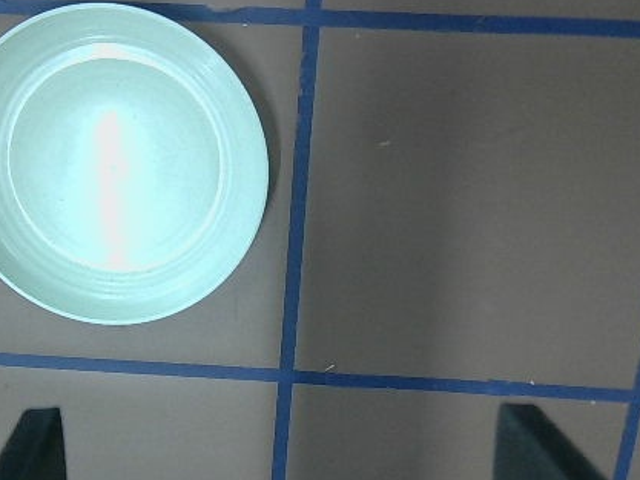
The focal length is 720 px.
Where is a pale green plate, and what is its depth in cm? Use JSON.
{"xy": [111, 172], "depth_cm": 45.6}
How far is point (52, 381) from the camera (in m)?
0.51
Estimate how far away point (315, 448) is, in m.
0.51
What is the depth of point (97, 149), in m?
0.45
